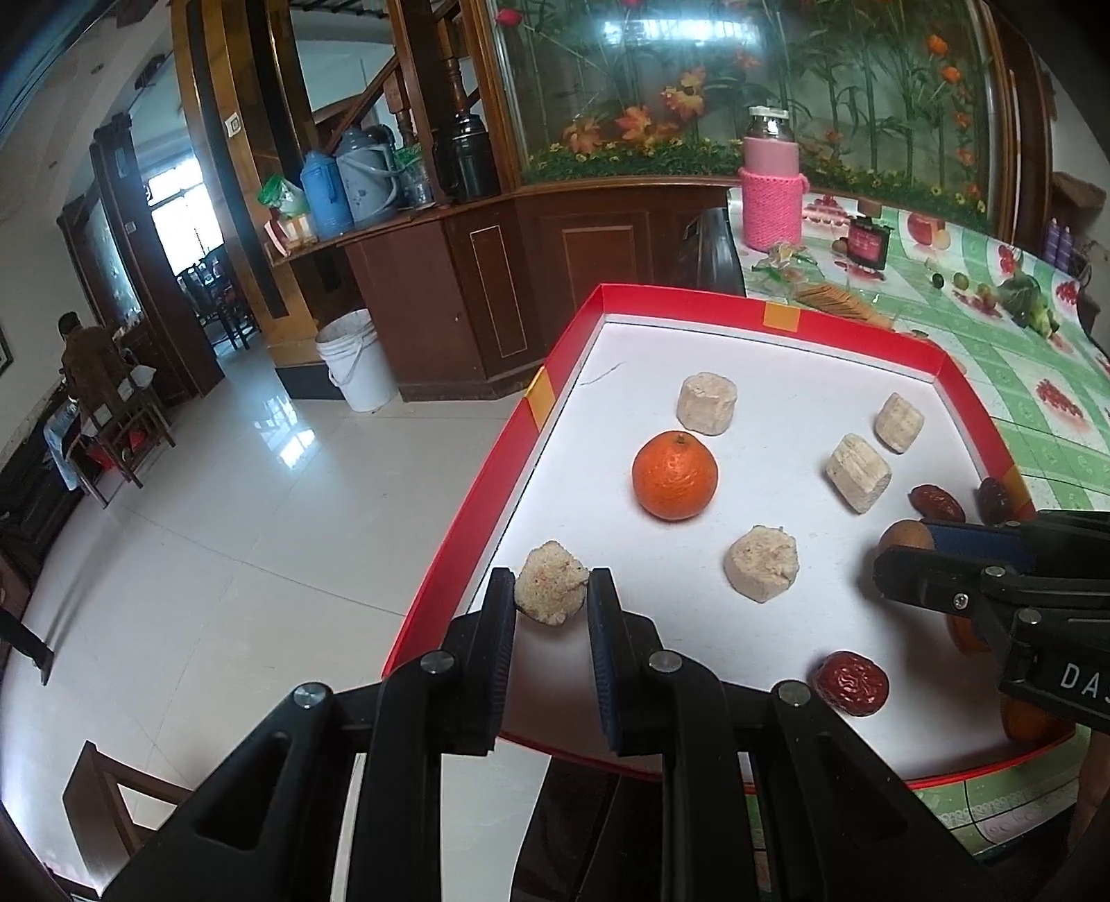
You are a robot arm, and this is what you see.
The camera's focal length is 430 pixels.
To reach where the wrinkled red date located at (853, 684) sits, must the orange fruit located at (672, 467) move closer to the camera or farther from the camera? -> Closer
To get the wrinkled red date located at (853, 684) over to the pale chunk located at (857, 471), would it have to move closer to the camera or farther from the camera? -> Farther
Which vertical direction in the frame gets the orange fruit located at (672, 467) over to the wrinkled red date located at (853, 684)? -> Down
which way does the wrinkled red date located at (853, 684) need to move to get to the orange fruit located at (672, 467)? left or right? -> Left
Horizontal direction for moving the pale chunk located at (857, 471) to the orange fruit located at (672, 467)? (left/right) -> Left
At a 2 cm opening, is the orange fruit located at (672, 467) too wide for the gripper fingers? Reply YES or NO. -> YES
